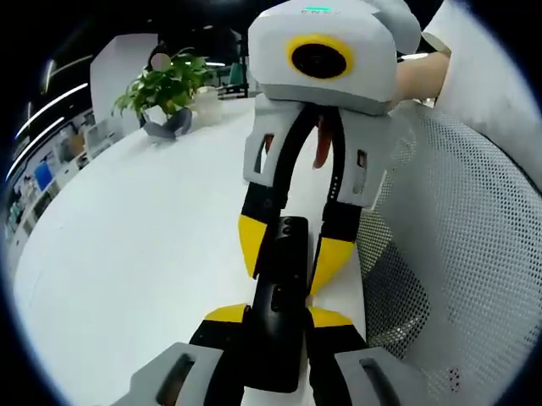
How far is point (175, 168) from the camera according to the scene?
29.9 cm

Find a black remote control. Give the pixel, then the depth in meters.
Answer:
[284, 284], 0.130 meters

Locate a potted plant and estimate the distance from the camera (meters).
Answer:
[165,89], 0.371 meters

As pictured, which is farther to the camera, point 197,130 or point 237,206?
point 197,130

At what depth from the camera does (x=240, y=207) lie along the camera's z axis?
0.215 metres

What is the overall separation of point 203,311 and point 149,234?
12.6cm

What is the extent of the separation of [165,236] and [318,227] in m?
0.176

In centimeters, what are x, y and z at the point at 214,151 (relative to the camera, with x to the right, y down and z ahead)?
(-14.0, -14.1, 34.8)

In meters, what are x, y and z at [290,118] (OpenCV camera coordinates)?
(0.007, -0.062, 0.101)

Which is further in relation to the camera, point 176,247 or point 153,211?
point 153,211

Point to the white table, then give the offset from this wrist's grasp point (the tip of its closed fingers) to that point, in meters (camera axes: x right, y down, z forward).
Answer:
(144, 254), offset (-0.150, -0.009, 0.032)

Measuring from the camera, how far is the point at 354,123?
9.0cm

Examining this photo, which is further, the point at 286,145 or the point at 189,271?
the point at 189,271

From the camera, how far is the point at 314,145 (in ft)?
1.221

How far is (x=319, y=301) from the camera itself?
0.132m

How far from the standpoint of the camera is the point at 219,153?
0.338 meters

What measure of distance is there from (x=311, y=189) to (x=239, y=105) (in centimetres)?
95.5

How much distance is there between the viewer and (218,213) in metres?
0.207

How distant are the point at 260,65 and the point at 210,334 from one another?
13.4cm

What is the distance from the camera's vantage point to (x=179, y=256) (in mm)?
159
